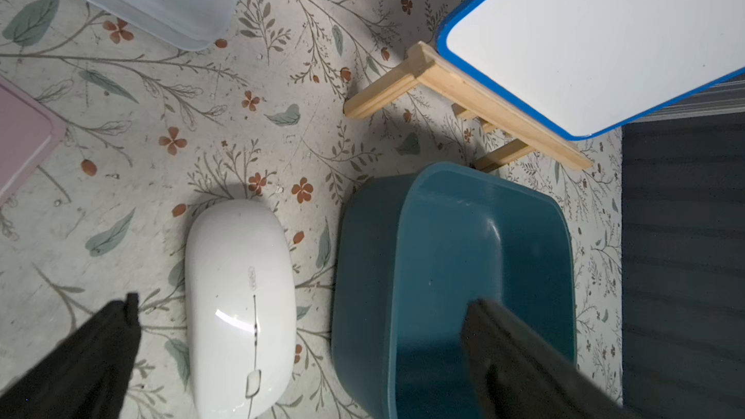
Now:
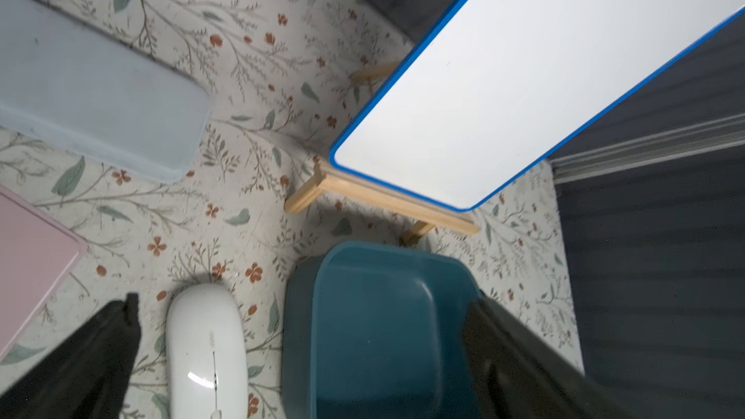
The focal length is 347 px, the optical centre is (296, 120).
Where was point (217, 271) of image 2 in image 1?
[255, 183]
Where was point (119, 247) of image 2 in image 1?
[116, 136]
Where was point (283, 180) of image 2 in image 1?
[344, 73]
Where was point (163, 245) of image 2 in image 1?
[181, 140]
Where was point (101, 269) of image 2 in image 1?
[88, 165]
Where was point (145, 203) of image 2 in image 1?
[155, 76]
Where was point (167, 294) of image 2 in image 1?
[187, 209]
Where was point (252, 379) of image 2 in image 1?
[297, 324]
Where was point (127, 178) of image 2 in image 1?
[128, 34]
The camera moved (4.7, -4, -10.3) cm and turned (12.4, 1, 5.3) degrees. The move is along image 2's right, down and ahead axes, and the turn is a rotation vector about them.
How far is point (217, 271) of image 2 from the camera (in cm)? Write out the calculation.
Same point in image 1: (255, 183)
Lens distortion: small, but non-square pixels can throw off triangulation
Estimated depth ≈ 31.1 cm
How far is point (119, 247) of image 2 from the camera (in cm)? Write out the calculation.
Same point in image 1: (116, 136)
Lens distortion: small, but non-square pixels can throw off triangulation
Estimated depth ≈ 27.5 cm
